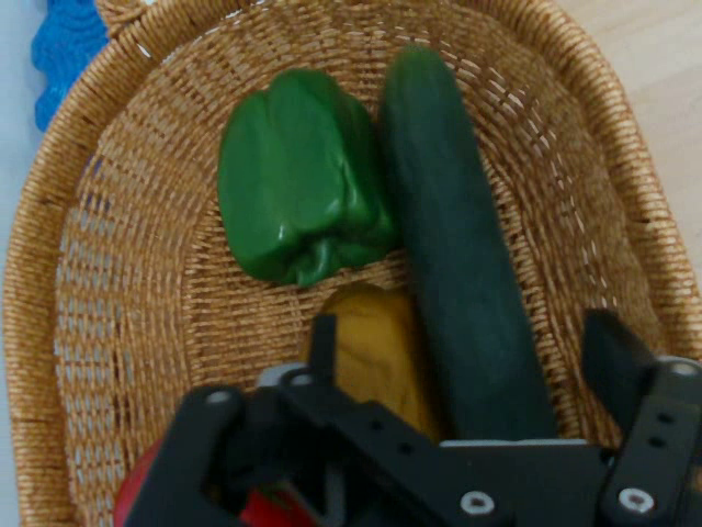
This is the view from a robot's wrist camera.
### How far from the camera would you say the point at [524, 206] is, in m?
0.285 m.

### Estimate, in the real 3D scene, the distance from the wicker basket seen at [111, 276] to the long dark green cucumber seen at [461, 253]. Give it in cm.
18.0 cm.

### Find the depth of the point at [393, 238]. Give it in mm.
279 mm.

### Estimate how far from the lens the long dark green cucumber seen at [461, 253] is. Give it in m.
0.231 m.

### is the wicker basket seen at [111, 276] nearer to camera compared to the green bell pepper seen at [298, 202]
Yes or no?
No.

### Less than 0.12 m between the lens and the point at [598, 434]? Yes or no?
No.

